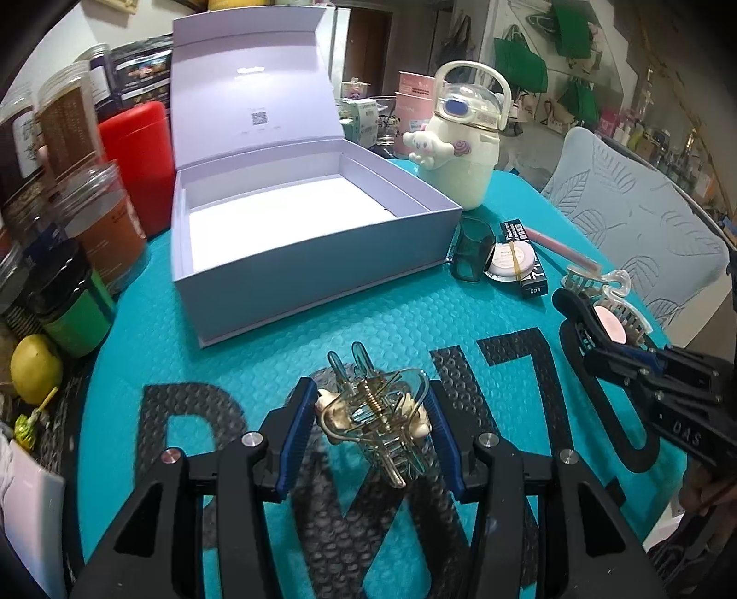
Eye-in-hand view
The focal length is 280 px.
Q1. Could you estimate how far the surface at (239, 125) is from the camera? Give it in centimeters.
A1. ~26.2 cm.

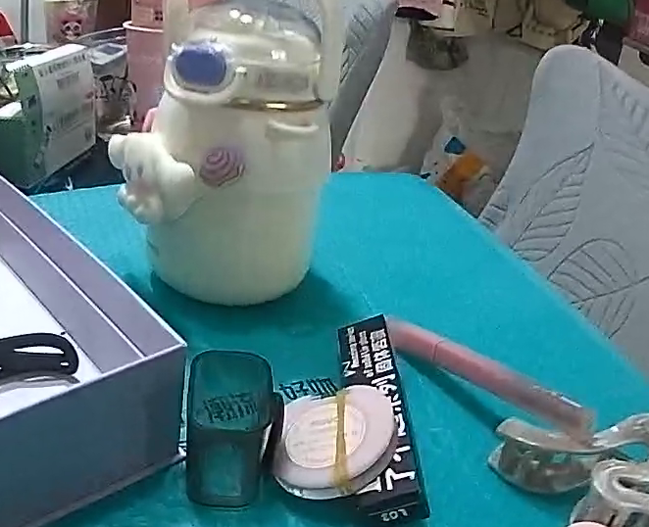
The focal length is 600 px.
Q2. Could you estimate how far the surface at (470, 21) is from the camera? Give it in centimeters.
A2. ~205.7 cm.

